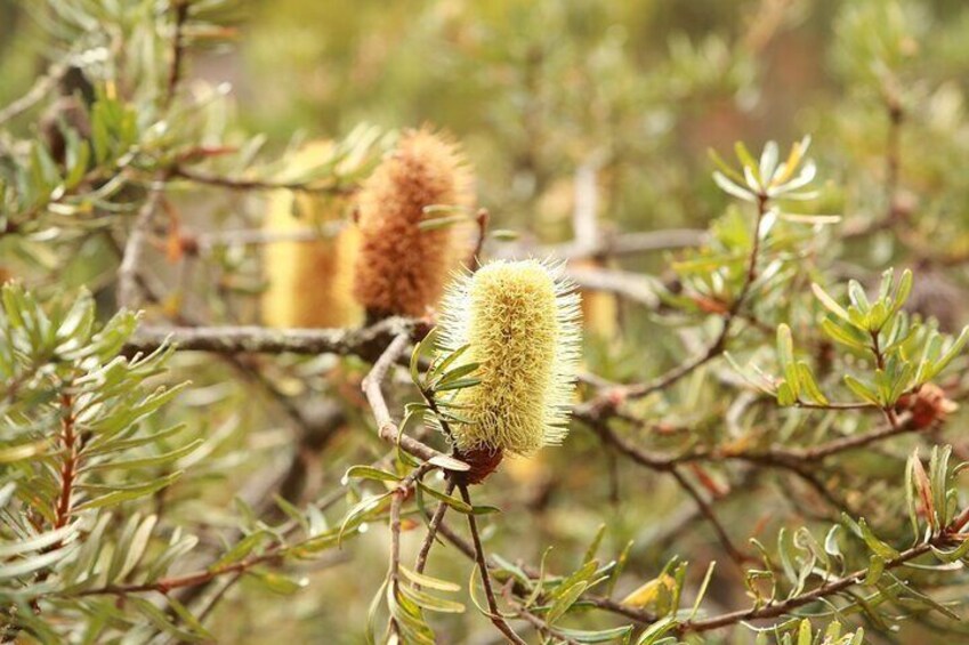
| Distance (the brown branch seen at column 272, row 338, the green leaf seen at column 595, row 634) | 228 millimeters. |
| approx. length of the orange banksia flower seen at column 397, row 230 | 93 millimeters. |
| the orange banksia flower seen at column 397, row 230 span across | 55 millimeters. |
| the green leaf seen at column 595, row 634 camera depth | 599 millimeters. |
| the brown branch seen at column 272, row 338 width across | 11 millimeters. |
